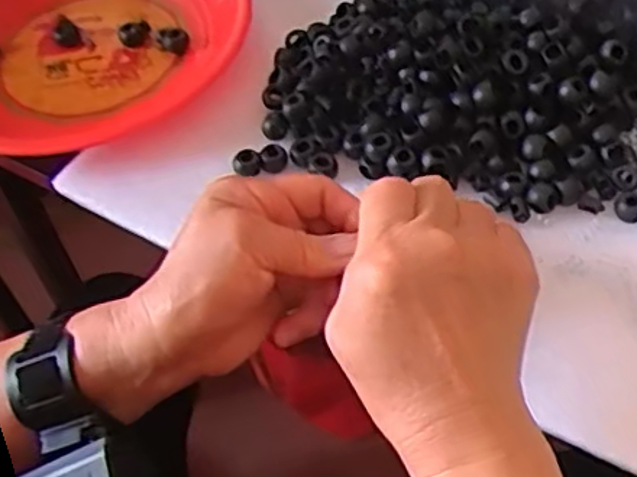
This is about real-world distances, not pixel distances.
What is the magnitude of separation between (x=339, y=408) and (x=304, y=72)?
0.635 metres

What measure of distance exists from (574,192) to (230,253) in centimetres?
20.7

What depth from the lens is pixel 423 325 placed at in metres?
0.315

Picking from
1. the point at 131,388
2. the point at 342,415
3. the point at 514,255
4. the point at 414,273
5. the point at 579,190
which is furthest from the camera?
the point at 342,415

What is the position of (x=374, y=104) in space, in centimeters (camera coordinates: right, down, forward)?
(3.4, -8.1, 48.7)

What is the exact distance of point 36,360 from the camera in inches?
15.15

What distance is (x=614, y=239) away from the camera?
44.8cm

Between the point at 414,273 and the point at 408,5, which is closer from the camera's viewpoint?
the point at 414,273

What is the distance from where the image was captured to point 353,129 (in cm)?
48.8

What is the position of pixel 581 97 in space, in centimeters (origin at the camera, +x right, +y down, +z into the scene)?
(15.3, -8.2, 46.5)

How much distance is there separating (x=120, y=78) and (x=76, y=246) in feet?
1.174

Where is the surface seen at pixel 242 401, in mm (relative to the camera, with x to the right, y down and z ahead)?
(-103, 221, 1119)

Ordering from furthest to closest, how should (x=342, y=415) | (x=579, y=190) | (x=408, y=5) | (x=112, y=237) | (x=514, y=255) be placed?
1. (x=342, y=415)
2. (x=112, y=237)
3. (x=408, y=5)
4. (x=579, y=190)
5. (x=514, y=255)

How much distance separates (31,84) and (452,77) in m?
0.278

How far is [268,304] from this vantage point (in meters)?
0.393

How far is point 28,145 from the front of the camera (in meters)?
0.476

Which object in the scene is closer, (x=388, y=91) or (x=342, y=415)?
(x=388, y=91)

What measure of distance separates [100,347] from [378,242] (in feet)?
0.487

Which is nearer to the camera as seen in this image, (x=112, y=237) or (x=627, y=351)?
(x=627, y=351)

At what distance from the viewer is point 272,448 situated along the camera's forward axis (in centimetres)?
110.9

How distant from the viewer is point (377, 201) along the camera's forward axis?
0.343m

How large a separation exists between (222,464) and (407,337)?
865mm

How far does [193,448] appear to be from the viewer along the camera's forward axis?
1.128 meters
